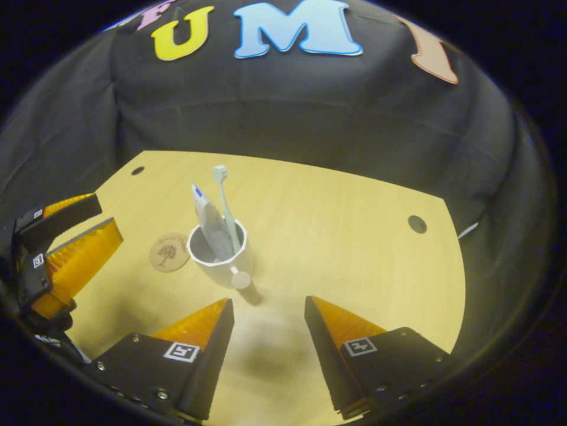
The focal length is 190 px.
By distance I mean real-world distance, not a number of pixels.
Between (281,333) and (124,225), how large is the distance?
1.543ft

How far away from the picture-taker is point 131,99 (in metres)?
0.471

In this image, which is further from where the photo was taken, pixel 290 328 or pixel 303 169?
pixel 303 169

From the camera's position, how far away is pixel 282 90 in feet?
1.349

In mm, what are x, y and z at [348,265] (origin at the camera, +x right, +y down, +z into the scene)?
(118, 105, 314)

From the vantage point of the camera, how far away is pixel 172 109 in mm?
512

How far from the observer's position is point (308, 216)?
402 mm

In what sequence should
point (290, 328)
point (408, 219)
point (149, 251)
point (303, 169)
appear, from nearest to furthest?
point (290, 328) → point (149, 251) → point (408, 219) → point (303, 169)

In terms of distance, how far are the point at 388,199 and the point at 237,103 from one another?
0.524 meters

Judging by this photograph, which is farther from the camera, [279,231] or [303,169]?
[303,169]

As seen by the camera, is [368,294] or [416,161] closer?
[368,294]

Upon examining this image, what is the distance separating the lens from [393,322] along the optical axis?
0.226 meters

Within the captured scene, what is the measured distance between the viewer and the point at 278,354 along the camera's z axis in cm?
20.2

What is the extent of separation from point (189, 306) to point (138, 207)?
0.353m

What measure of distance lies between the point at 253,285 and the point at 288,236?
0.571ft

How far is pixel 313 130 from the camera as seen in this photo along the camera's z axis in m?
0.482

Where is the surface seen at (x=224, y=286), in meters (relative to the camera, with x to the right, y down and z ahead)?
(-0.093, 0.135, 0.274)

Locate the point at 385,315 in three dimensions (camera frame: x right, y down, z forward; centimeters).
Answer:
(17.5, 18.8, 23.9)

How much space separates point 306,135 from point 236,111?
22.8cm

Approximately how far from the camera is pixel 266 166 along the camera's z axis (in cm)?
54.9

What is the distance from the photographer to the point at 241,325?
236mm

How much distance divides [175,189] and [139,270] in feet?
0.920

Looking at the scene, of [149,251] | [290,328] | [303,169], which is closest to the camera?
[290,328]
